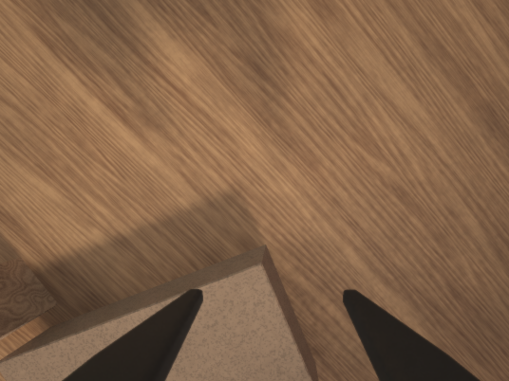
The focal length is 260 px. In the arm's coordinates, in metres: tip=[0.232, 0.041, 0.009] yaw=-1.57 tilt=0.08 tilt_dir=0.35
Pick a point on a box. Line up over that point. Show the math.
Box: at (215, 365)
Where the gripper would land: (276, 247)
Offset right in the image ≈ -0.034 m
Offset up in the image ≈ -0.059 m
Image right, in the arm's axes = (cos(yaw), sin(yaw)) = (cos(-1.57), sin(-1.57)) = (0.001, -1.000)
Image up, in the arm's axes = (-sin(yaw), cos(yaw)) = (1.000, 0.001)
Move = offset right × image right + offset up × image up = -0.034 × (0.001, -1.000) + (-0.059) × (1.000, 0.001) = (-0.059, 0.034) m
Goal = tip + move = (0.232, 0.041) + (-0.059, 0.034) = (0.173, 0.075) m
Length of the move = √((-0.059)² + 0.034²) = 0.068 m
Lined up before moving (within 0.02 m)? 0.068 ≥ 0.02, so no
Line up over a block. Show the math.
Block: at (5, 301)
Where the gripper would land: (276, 247)
Offset right in the image ≈ -0.166 m
Offset up in the image ≈ -0.029 m
Image right, in the arm's axes = (cos(yaw), sin(yaw)) = (cos(-1.57), sin(-1.57)) = (0.001, -1.000)
Image up, in the arm's axes = (-sin(yaw), cos(yaw)) = (1.000, 0.001)
Move = offset right × image right + offset up × image up = -0.166 × (0.001, -1.000) + (-0.029) × (1.000, 0.001) = (-0.029, 0.166) m
Goal = tip + move = (0.232, 0.041) + (-0.029, 0.166) = (0.203, 0.207) m
Length of the move = √((-0.029)² + 0.166²) = 0.169 m
Lined up before moving (within 0.02 m)? 0.169 ≥ 0.02, so no
